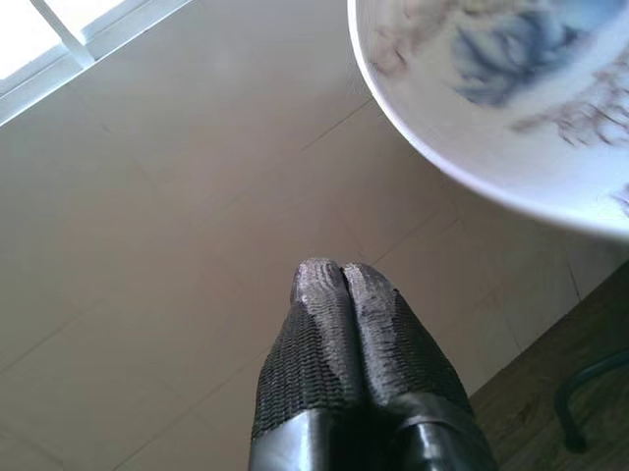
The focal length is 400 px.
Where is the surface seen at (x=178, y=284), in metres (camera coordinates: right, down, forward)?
(-0.204, 0.073, 0.585)

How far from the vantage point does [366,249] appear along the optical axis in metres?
0.71

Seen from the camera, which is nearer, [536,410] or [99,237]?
[99,237]

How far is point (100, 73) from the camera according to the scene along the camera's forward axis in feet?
1.54

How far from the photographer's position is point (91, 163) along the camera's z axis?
1.623 ft

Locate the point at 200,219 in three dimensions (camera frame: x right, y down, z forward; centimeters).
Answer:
(-16.7, -2.1, 56.6)

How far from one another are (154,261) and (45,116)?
8.69 inches

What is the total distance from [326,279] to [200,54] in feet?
1.66

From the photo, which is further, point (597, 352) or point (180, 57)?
point (597, 352)

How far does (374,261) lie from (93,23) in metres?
0.56

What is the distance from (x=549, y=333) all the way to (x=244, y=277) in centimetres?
74.5

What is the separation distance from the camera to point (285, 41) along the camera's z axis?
0.54 m

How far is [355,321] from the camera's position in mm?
70

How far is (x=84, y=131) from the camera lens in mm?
482

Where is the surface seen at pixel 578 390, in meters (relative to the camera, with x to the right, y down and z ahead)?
(0.544, 0.326, 0.827)

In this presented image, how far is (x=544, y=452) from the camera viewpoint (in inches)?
31.30

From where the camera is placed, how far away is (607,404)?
792 mm

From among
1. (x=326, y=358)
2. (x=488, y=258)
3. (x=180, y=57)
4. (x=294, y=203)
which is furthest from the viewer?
(x=488, y=258)

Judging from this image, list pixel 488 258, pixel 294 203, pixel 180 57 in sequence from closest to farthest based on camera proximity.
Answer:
pixel 180 57
pixel 294 203
pixel 488 258

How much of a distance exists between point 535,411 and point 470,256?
36.5 centimetres

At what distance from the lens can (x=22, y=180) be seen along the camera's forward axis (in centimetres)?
47.4

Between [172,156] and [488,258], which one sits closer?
[172,156]

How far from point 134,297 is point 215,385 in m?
0.21
